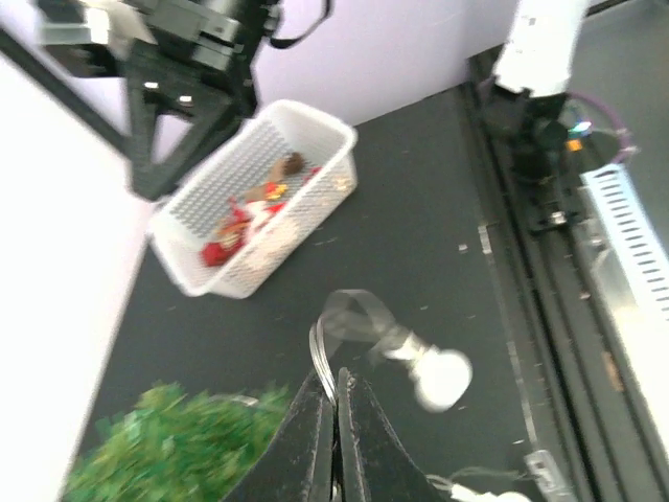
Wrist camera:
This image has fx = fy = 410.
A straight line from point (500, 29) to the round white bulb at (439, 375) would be 61 cm long.
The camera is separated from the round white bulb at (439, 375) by 47 cm.
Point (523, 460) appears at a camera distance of 40 cm.
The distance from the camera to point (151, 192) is 24 cm.
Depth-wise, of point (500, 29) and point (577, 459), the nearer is point (577, 459).
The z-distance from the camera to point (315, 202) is 64 cm.
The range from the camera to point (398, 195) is 65 cm.
